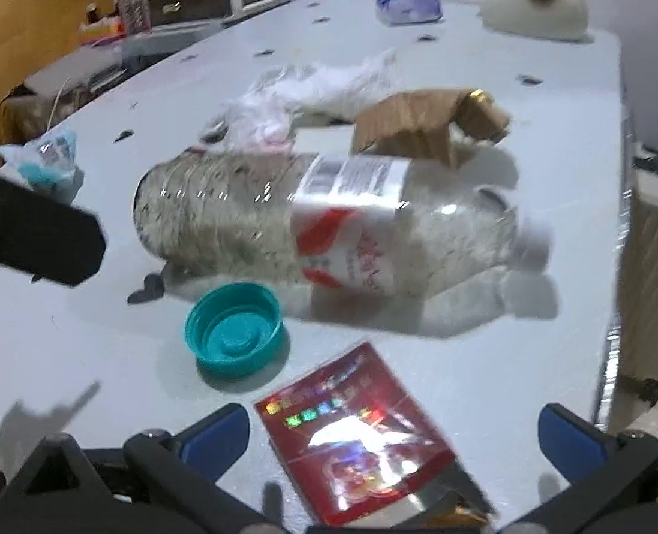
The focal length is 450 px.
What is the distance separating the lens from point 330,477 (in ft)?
0.464

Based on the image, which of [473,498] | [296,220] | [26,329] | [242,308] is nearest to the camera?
[473,498]

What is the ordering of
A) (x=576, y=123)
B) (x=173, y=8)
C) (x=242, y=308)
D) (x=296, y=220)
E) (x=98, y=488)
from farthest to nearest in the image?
(x=173, y=8) → (x=576, y=123) → (x=242, y=308) → (x=296, y=220) → (x=98, y=488)

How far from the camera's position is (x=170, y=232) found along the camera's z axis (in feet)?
0.777

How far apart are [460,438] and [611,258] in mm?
150

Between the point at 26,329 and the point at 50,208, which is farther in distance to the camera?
the point at 26,329

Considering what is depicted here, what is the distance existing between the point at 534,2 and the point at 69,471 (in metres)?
0.719

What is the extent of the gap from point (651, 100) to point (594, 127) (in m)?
0.527

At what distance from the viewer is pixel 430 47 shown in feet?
1.759

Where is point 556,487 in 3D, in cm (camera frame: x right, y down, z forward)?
(8.8, 8.7, 14.4)

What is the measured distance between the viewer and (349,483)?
0.138 metres

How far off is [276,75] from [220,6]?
0.575 metres

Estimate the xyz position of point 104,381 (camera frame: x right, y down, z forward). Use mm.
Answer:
(-123, 58, 214)

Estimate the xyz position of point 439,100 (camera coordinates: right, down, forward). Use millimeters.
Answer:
(69, -110, 272)

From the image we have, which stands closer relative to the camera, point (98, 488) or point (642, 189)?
point (98, 488)

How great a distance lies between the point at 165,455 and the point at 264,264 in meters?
0.150

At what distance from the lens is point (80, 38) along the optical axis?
3.235ft

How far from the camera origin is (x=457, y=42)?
0.552 m

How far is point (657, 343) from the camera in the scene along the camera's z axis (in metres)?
0.749

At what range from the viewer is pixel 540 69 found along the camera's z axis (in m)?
0.463

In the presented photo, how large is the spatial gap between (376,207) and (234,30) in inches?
28.77

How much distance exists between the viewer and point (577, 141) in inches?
12.93

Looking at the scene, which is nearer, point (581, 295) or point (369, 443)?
point (369, 443)
